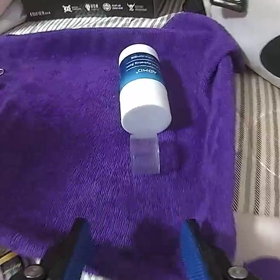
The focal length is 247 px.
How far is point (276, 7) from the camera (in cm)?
14.5
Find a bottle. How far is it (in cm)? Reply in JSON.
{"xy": [143, 90], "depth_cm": 16.6}
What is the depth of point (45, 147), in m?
0.196
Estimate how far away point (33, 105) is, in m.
0.223
